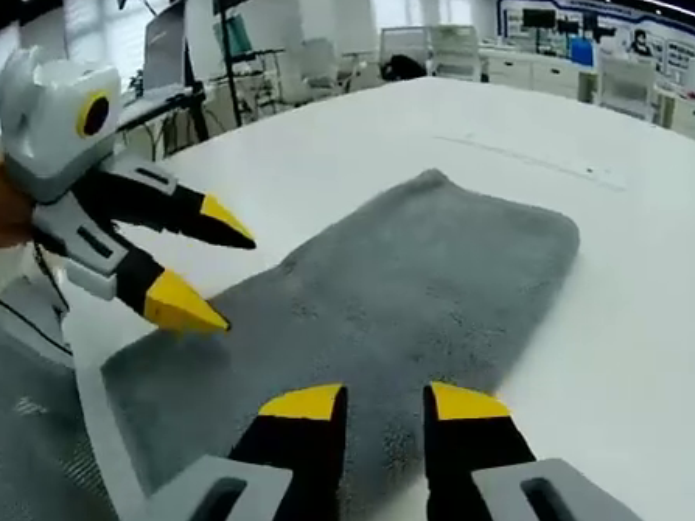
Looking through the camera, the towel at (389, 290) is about 22.5 cm away.
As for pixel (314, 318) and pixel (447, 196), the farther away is pixel (447, 196).
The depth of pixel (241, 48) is 151.0 cm.
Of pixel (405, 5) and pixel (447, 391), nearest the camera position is pixel (447, 391).
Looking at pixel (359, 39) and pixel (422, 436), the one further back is pixel (359, 39).
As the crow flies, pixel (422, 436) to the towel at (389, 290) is 10.4 cm.
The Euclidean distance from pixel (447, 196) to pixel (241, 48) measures 178.8 cm.
